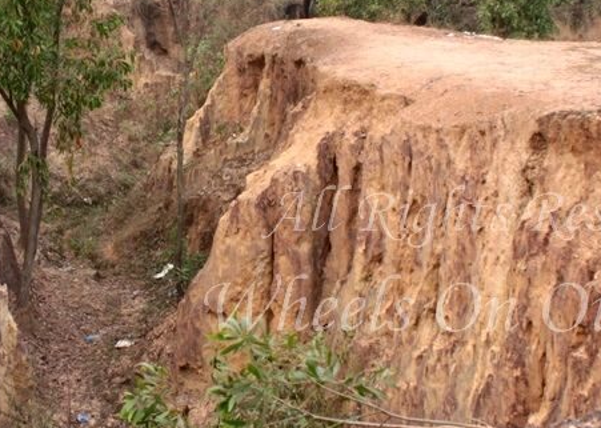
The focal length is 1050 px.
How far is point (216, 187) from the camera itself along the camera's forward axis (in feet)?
43.6

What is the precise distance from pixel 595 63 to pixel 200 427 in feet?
15.9

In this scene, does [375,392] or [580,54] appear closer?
[375,392]

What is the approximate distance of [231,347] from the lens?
505cm

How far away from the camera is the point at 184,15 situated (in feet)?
64.4

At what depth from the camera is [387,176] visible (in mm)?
9292

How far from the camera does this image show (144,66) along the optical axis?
21.0m

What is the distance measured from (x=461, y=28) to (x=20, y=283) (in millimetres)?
9604

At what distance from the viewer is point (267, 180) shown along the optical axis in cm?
1047

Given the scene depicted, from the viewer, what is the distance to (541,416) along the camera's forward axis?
6657 mm

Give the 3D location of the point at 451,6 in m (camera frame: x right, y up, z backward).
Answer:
(2.60, 3.62, -18.42)

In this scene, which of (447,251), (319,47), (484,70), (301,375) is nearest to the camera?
(301,375)

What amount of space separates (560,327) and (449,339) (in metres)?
1.36

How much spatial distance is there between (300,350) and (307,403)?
0.32 metres

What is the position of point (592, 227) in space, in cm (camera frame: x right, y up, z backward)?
(180, -7, -680)

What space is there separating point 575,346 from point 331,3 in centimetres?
1207

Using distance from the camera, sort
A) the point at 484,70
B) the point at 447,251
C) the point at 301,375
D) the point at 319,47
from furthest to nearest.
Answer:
the point at 319,47 → the point at 484,70 → the point at 447,251 → the point at 301,375

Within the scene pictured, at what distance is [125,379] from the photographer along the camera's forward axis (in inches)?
427

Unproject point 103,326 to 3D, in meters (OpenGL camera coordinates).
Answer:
(-2.29, -1.30, -12.13)

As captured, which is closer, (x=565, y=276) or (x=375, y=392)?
(x=375, y=392)

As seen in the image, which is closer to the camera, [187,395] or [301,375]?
[301,375]

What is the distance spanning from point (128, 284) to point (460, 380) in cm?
660

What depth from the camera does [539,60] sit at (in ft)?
33.7
